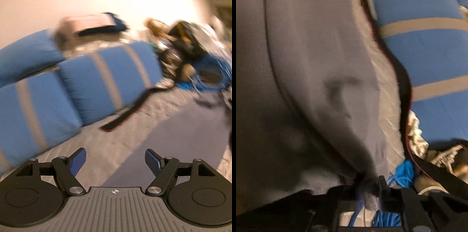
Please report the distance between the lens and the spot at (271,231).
4.9 cm
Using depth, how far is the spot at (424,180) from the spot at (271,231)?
42.0 cm
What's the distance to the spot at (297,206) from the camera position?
6.9 cm
